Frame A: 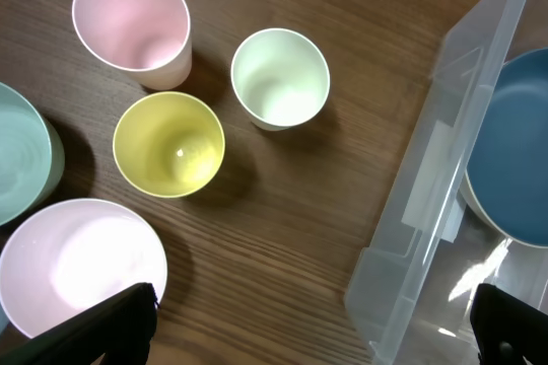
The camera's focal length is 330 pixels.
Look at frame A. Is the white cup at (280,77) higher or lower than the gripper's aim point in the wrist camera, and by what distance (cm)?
2.2 cm up.
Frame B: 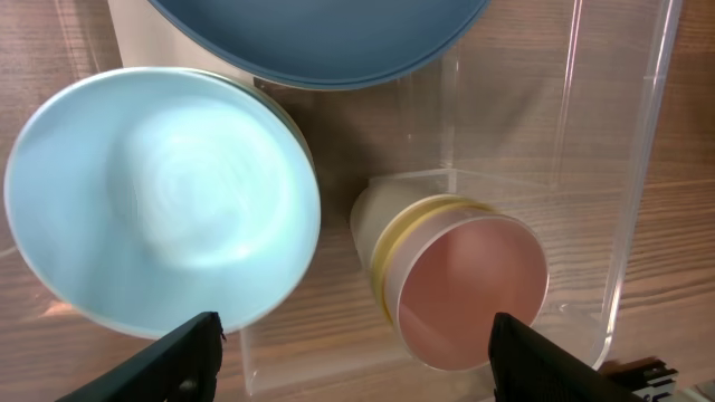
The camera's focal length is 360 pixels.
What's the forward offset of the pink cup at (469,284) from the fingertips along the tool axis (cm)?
About 6.5 cm.
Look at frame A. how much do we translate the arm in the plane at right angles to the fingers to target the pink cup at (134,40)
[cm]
16.9 cm to the left, 5.8 cm up.
